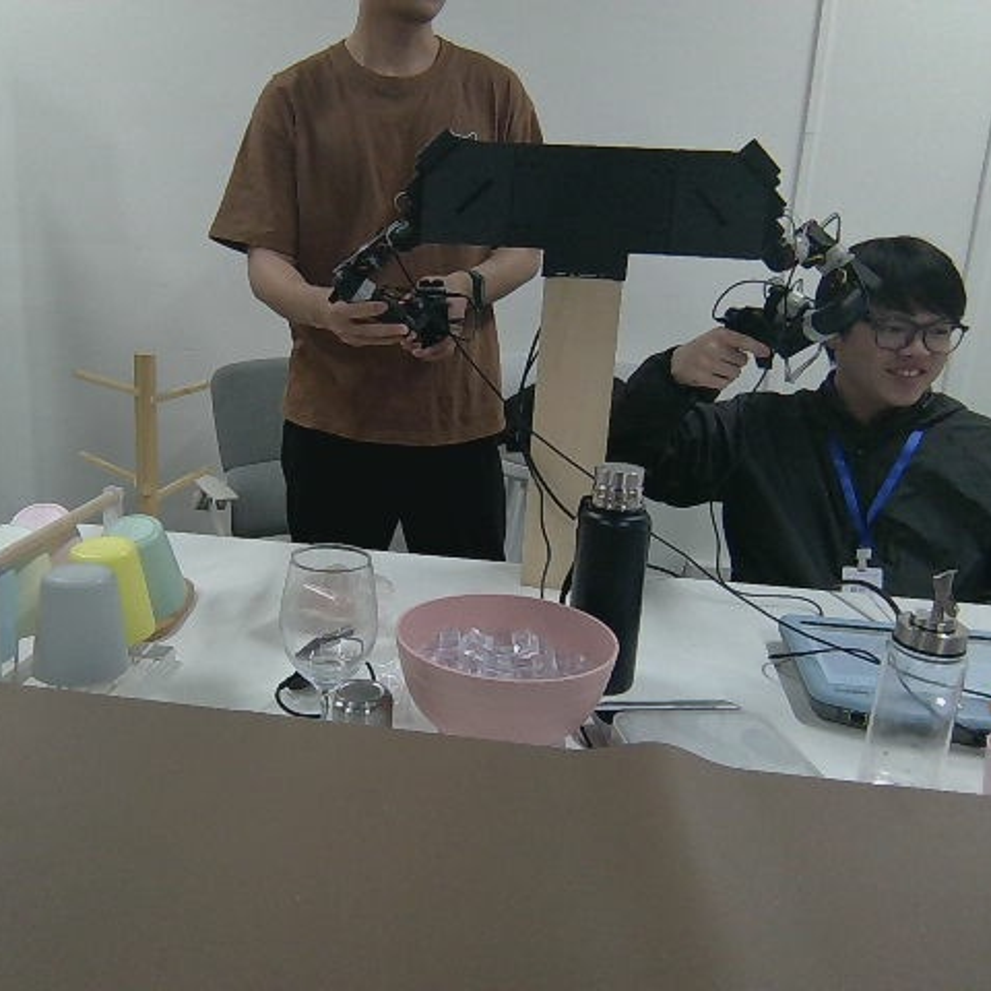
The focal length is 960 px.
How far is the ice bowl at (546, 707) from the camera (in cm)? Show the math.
Physical size ≈ 17.5 cm
Opposite edges: (399, 654), (608, 680)
Apparent size = √((608 - 399)² + (680 - 654)²) = 211 px
Depth = focal length × physical size / apparent size = 960 × 17.5 / 211 = 79.6 cm
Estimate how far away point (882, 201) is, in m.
2.358
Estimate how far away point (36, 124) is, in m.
2.497
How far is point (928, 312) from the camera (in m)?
1.422
